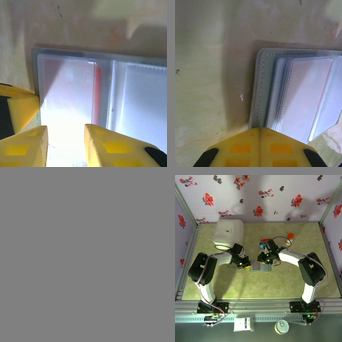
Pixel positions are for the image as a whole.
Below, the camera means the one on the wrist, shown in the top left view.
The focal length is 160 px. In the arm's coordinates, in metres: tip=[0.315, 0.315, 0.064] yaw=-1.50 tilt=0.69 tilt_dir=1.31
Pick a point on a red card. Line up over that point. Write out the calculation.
Red card: pixel (96, 90)
Spot straight below the gripper: (96, 107)
Gap right in the image ≈ 0.000 m
Gap up in the image ≈ 0.014 m
Image right, in the arm's axes = (cos(yaw), sin(yaw)) = (cos(-1.50), sin(-1.50)) = (0.071, -0.997)
Image up, in the arm's axes = (-sin(yaw), cos(yaw)) = (0.997, 0.071)
Move = gap right × image right + gap up × image up = 0.000 × (0.071, -0.997) + 0.014 × (0.997, 0.071) = (0.014, 0.001) m
Goal = tip + move = (0.315, 0.315) + (0.014, 0.001) = (0.329, 0.316) m
Distance to move = √(0.014² + 0.001²) = 0.014 m
Already lined up (within 0.02 m)? 0.014 < 0.02, so yes
